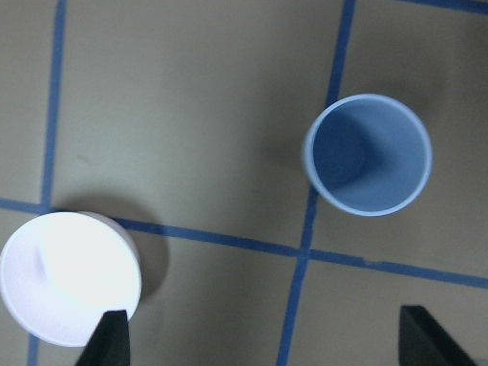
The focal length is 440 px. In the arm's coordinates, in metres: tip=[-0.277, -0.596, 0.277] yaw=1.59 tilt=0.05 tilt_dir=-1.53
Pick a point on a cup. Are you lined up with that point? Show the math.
Cup: pixel (69, 269)
Spot straight below the gripper: (253, 188)
Gap right in the image ≈ -0.180 m
Gap up in the image ≈ -0.076 m
Image right, in the arm's axes = (cos(yaw), sin(yaw)) = (cos(1.59), sin(1.59)) = (-0.019, 1.000)
Image up, in the arm's axes = (-sin(yaw), cos(yaw)) = (-1.000, -0.019)
Move = gap right × image right + gap up × image up = -0.180 × (-0.019, 1.000) + (-0.076) × (-1.000, -0.019) = (0.079, -0.179) m
Target = tip + move = (-0.277, -0.596) + (0.079, -0.179) = (-0.198, -0.775) m
Distance to move = √(0.079² + (-0.179)²) = 0.196 m
Lined up (within 0.02 m)? 0.196 ≥ 0.02, so no
